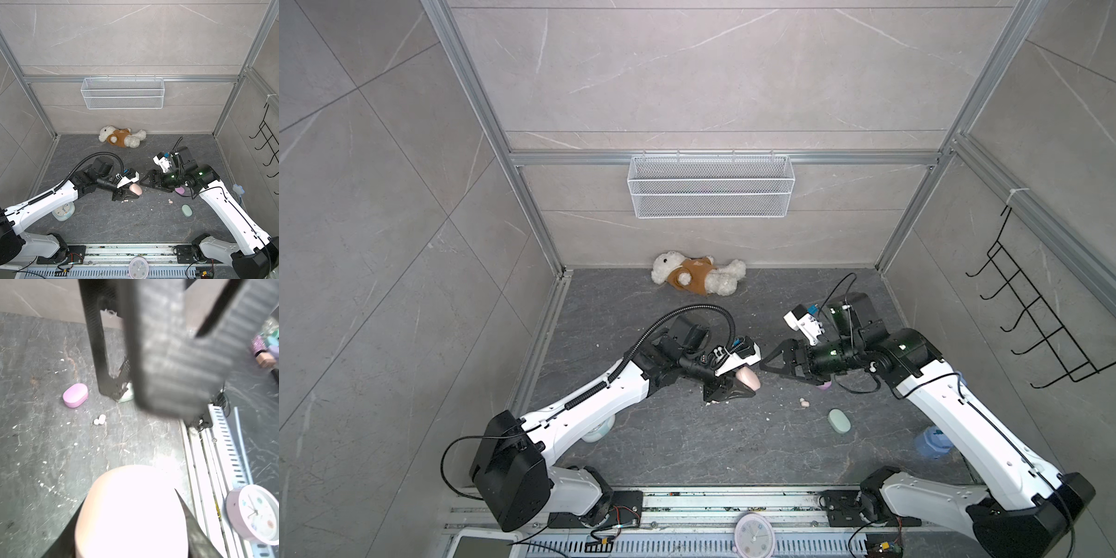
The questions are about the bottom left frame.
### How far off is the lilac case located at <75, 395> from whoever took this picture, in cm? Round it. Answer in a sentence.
The camera sees the lilac case located at <75, 395> at a depth of 36 centimeters.

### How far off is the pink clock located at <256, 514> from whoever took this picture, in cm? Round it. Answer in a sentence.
The camera sees the pink clock located at <256, 514> at a depth of 28 centimeters.

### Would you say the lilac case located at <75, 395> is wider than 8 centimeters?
No

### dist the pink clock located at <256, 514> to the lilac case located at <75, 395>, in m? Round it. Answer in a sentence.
The real-world distance between the pink clock located at <256, 514> and the lilac case located at <75, 395> is approximately 0.41 meters.

